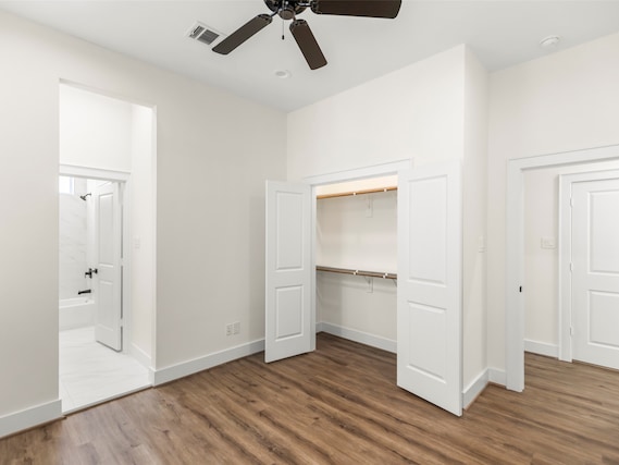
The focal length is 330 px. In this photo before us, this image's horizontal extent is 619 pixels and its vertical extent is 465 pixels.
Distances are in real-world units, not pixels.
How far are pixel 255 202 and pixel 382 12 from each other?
254 cm

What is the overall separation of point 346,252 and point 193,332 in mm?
2247

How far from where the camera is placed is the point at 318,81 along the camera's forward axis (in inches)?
137

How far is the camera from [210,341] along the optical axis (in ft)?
11.6

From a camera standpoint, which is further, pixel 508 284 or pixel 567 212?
pixel 567 212

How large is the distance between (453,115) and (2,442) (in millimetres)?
4157

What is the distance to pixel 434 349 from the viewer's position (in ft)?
9.33

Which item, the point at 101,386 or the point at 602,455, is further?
the point at 101,386

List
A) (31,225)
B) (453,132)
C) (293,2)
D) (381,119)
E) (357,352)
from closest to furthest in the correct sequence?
(293,2)
(31,225)
(453,132)
(381,119)
(357,352)

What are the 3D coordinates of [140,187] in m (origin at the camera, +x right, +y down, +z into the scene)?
(-1.89, -0.50, 3.65)

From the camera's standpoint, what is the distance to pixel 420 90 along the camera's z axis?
10.2 ft

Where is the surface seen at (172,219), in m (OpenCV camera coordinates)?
(-1.36, -0.13, 3.24)

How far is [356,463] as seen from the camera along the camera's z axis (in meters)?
2.10

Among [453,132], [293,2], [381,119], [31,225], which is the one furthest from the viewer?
[381,119]

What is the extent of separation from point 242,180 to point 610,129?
3.35 metres

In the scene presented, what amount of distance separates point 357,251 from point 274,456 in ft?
9.12

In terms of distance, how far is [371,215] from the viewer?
434 centimetres

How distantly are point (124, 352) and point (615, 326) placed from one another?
542cm

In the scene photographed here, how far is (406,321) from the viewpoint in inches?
121

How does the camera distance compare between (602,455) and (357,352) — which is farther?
(357,352)

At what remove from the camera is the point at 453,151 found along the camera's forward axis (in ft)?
9.41

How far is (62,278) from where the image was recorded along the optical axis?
5324 mm

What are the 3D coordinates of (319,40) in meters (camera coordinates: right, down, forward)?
(0.08, -1.57, 2.74)
